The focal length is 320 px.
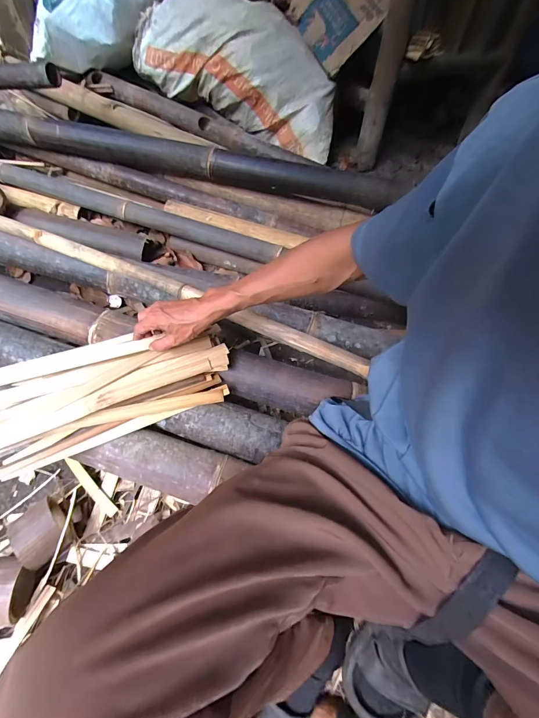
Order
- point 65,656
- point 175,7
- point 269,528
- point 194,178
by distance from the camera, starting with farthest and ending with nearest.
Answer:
point 175,7 > point 194,178 > point 269,528 > point 65,656

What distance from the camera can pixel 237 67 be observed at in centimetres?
104.9

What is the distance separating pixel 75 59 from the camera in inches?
43.18

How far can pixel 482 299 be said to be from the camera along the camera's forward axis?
0.206 meters

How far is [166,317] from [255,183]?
633mm

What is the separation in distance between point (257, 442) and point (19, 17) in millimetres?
1628

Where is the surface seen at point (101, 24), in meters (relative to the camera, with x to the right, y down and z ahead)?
(-0.625, -1.236, 1.057)

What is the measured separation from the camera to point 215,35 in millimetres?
1042

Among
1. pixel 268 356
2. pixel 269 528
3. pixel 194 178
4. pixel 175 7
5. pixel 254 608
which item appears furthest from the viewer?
pixel 175 7

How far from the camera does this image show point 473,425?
0.254 metres

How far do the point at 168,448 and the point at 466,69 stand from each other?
176.3 centimetres

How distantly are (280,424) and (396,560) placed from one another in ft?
0.901

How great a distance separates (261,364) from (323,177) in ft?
1.816

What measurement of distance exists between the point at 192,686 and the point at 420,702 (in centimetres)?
43.9

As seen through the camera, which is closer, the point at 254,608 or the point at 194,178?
the point at 254,608

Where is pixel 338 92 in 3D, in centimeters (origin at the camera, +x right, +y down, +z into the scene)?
(26.2, -105.6, 122.7)

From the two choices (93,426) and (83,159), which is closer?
(93,426)

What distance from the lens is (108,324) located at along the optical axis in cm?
59.4

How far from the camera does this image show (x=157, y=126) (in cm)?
112.0

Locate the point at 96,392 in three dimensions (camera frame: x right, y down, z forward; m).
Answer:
(-0.277, 0.050, 0.496)

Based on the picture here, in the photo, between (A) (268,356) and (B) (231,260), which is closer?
(A) (268,356)

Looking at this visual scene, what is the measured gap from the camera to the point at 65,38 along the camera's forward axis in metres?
1.031

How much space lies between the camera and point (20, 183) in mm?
863
